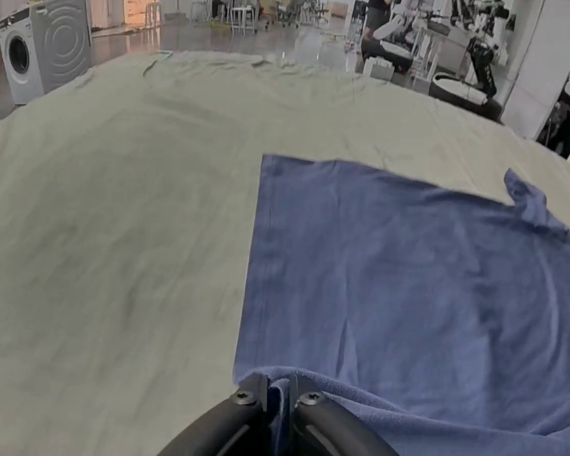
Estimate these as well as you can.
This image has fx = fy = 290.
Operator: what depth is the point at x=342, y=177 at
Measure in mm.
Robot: 386mm
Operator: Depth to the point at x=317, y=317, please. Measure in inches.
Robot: 9.3in
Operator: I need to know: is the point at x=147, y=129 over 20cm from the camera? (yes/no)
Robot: Yes
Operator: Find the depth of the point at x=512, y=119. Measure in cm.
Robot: 246.8cm
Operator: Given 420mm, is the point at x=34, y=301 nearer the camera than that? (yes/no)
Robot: Yes
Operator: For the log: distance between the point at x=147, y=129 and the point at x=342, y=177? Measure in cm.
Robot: 32.3cm
